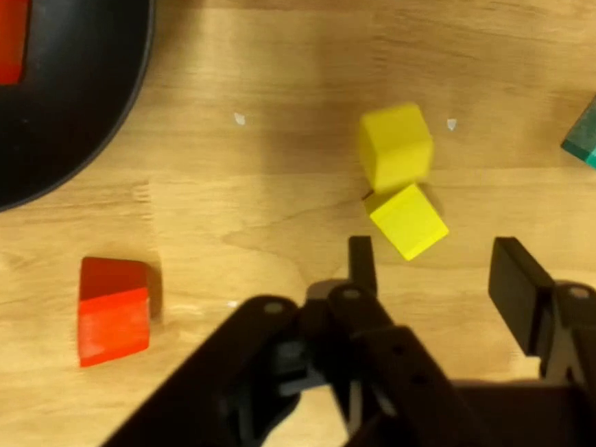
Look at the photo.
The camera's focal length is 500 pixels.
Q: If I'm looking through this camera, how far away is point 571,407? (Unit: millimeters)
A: 85 mm
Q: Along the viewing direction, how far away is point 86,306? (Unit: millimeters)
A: 242 mm
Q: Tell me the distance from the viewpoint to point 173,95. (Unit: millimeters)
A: 239 mm
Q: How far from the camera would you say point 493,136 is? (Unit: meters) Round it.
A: 0.26 m
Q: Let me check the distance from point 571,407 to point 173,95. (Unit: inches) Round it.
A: 8 in
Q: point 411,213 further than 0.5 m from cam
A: no
